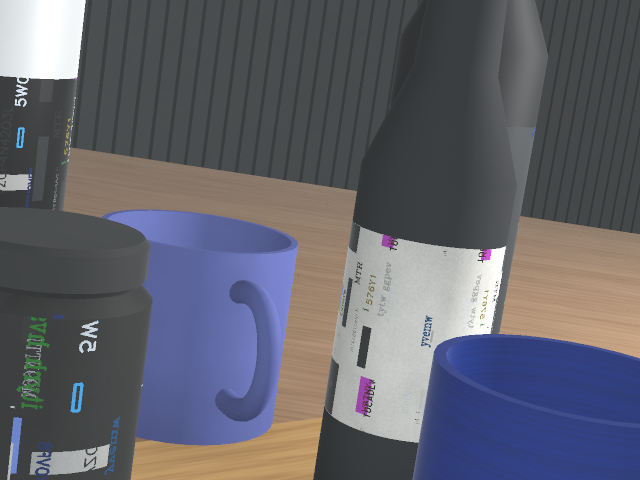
Question: Work out how far the mug at x=212, y=325 is from the camera's viewpoint.
Answer: ~0.521 m

Question: How much distance lies between the mug at x=212, y=325 and point x=317, y=85, point to point?
Answer: ~2.887 m

Question: Tell me if point x=473, y=446 is farther away than point x=18, y=11. Return a boolean.
Answer: False

